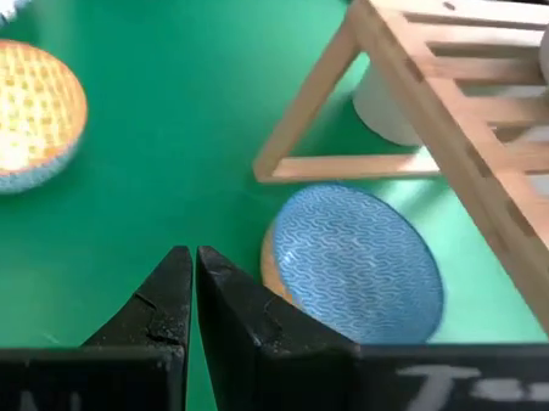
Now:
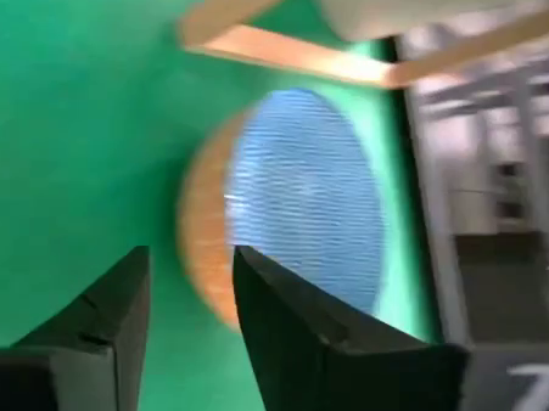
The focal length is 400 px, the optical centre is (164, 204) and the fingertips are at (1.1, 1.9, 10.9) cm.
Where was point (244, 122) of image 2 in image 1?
[282, 212]
